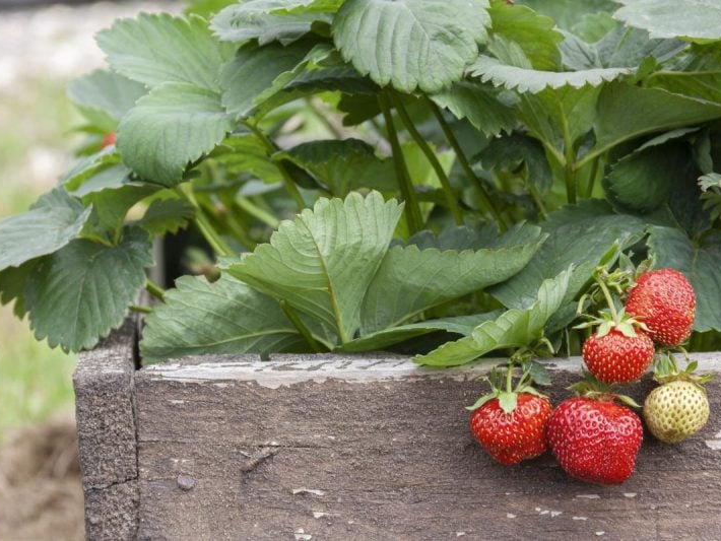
A gripper closing on the red strawberry at pixel (595, 438) needs an opening of about 3.5 cm.
The estimated length of the strawberry cluster is 9.3 cm.
Measured in 3D, the distance from the large green leaf at pixel (437, 278) to the plant stem at pixel (401, 171) is 10.0 cm.
The span of the small red strawberry at pixel (511, 421) from edge to edge is 3.2 cm.
The strawberry cluster at pixel (597, 405) lies at a distance from the small red strawberry at pixel (511, 421) of about 3.3 cm.
